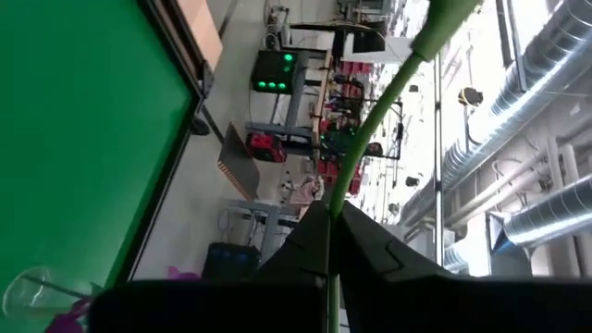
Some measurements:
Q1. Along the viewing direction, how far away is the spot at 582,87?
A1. 2.56 m

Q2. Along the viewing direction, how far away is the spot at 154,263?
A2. 2.02 m

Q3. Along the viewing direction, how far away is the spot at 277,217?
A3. 3.17 m

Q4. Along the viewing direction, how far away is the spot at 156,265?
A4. 2.06 m

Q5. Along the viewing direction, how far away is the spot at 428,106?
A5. 4.47 m

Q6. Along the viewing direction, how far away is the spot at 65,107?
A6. 0.36 m

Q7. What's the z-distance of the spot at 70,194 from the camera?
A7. 0.38 m

